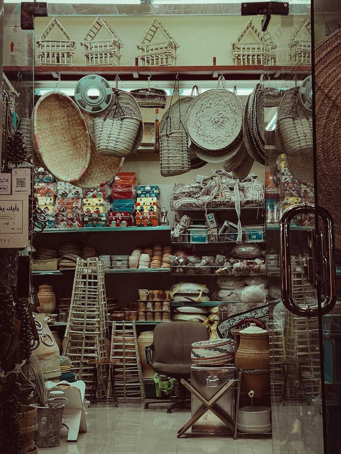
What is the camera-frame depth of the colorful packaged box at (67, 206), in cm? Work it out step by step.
Opposite edges: (56, 205), (81, 205)
Real size across the view ≈ 37.3 cm
Size in pixels = 81 - 56 = 25 px
Focal length ≈ 480 px
Distance from the camera = focal length * real size / size in pixels = 480 * 37.3 / 25 = 716.2 cm
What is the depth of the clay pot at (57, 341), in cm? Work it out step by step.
Opposite edges: (51, 330), (61, 354)
Real size across the view ≈ 36.7 cm
Size in pixels = sqrt((61 - 51)^2 + (354 - 330)^2) = 26 px
Distance from the camera = focal length * real size / size in pixels = 480 * 36.7 / 26 = 677.5 cm
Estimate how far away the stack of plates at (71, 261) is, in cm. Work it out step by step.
Opposite edges: (60, 259), (81, 259)
Real size across the view ≈ 29.1 cm
Size in pixels = 81 - 60 = 21 px
Distance from the camera = focal length * real size / size in pixels = 480 * 29.1 / 21 = 665.1 cm
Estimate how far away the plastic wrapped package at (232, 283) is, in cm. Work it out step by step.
Opposite edges: (216, 282), (244, 282)
Real size across the view ≈ 39.8 cm
Size in pixels = 244 - 216 = 28 px
Distance from the camera = focal length * real size / size in pixels = 480 * 39.8 / 28 = 682.3 cm
